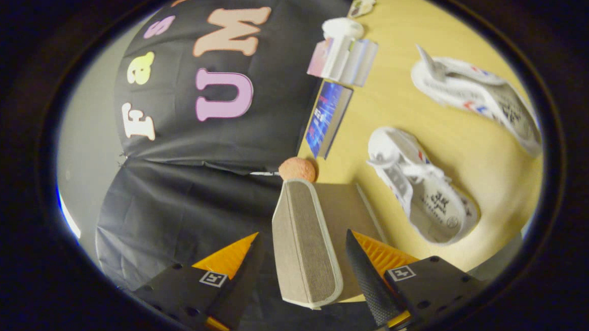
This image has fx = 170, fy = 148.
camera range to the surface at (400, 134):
20.2 centimeters
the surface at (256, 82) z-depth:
70.4 centimeters
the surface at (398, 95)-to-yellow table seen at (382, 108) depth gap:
4.9 centimeters
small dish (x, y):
not found
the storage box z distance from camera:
30.3 centimeters
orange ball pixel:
(297, 170)
